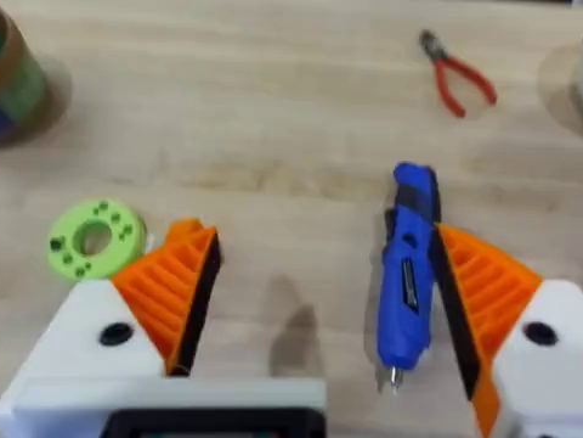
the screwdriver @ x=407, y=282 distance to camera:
39.1 cm
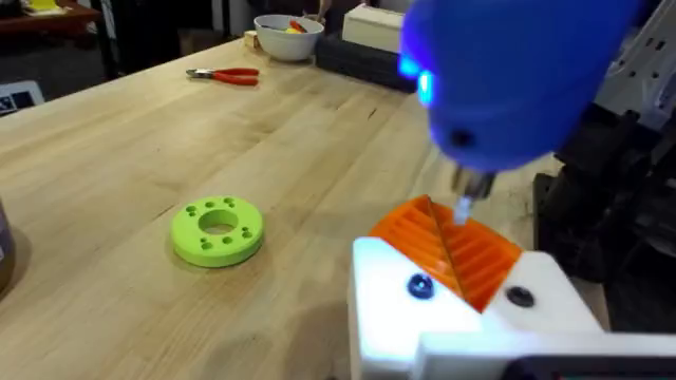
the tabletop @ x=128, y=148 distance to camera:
50.3 cm
